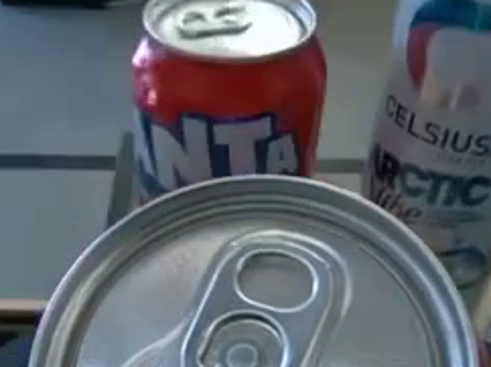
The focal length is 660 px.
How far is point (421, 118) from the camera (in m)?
0.203
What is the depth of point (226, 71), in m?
0.194
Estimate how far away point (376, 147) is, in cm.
23.0
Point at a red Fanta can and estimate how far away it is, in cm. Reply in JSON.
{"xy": [228, 78], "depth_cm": 19.5}
